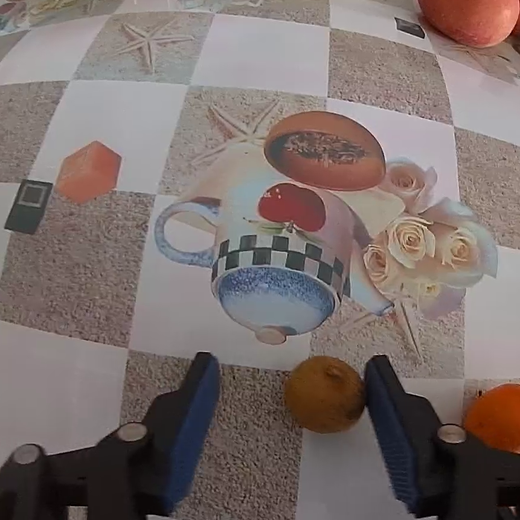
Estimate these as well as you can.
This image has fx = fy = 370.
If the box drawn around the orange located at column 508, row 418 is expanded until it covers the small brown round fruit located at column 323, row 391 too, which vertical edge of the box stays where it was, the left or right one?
right
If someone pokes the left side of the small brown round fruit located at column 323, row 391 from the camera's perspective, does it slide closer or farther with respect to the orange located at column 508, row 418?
closer
